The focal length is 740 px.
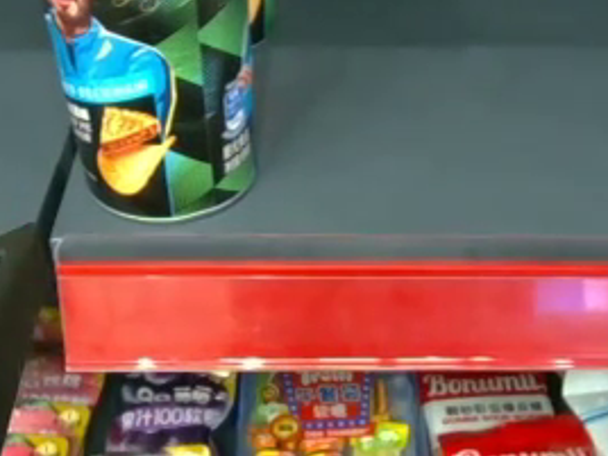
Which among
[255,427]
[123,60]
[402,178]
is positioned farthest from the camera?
[255,427]

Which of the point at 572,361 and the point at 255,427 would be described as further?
the point at 255,427

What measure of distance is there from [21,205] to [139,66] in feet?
0.279

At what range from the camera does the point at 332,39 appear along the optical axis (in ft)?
1.245

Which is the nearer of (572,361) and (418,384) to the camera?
(572,361)

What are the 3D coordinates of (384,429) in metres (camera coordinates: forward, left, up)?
(0.651, -0.071, -0.180)

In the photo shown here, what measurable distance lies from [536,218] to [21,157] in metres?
0.205

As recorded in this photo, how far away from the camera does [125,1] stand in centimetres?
21.8

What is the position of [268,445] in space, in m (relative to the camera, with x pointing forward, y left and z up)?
(0.636, 0.031, -0.191)

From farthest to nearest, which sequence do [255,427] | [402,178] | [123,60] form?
[255,427] → [402,178] → [123,60]

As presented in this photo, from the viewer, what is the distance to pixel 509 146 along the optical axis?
31.3 centimetres

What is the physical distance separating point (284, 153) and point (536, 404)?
46.1cm

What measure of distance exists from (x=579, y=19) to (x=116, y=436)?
50.3 cm

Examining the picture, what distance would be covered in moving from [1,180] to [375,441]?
0.447m

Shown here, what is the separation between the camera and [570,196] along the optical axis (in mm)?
290

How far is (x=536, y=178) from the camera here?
0.977ft

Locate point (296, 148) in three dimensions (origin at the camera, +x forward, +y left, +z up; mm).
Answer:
(309, 4, 32)

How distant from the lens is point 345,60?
0.364 meters

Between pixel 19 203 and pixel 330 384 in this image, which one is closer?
pixel 19 203

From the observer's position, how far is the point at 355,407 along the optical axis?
664 millimetres

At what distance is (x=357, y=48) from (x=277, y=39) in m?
0.040

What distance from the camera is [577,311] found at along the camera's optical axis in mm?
268

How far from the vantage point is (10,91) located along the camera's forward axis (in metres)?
0.339
